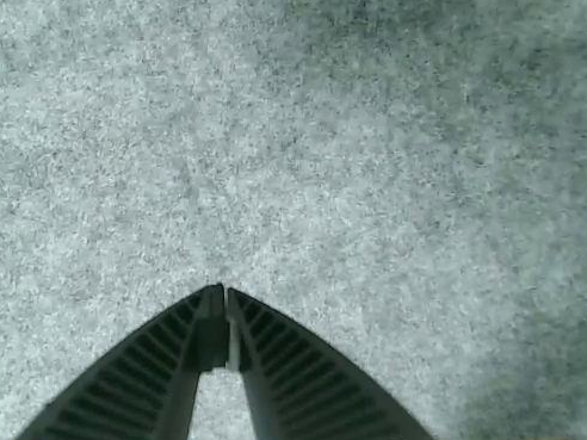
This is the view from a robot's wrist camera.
From the viewpoint of this photo, the point at (358,91) is 20.4 centimetres away.
The point at (581,413) lies at a distance from the point at (229,86) of about 19.6 centimetres.
Going straight from the point at (378,370) to the point at (541,400) covers 6.7 centimetres.
The camera sees the point at (378,370) at a depth of 23.3 centimetres.
The point at (541,400) is at a depth of 23.2 centimetres.
The camera depth at the point at (229,86) is 20.5 centimetres.
Relative to the camera, the point at (581,413) sits at a depth of 23.2 centimetres.
From the look of it, the point at (455,180) is 21.1 centimetres from the camera.
